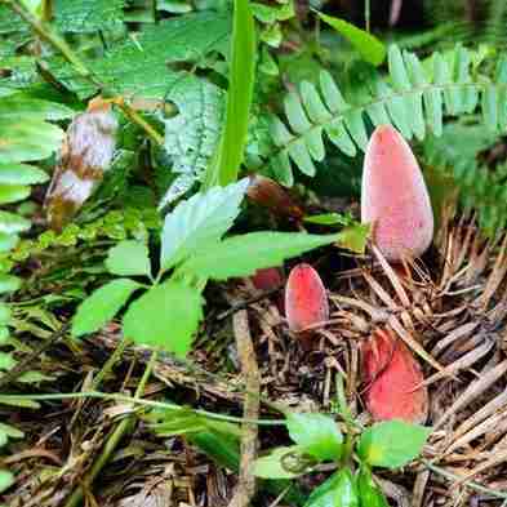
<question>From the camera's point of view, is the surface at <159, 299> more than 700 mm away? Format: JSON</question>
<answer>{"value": false}</answer>
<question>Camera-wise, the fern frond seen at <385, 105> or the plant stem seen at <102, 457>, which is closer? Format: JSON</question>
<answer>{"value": "plant stem"}</answer>
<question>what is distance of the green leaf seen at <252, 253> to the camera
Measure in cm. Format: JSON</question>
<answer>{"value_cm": 42.7}</answer>
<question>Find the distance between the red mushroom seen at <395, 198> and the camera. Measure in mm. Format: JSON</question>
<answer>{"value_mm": 519}</answer>
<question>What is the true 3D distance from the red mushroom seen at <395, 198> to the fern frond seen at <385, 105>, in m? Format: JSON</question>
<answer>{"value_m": 0.077}</answer>
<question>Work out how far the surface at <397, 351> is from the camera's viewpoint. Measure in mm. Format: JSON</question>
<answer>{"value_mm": 523}</answer>
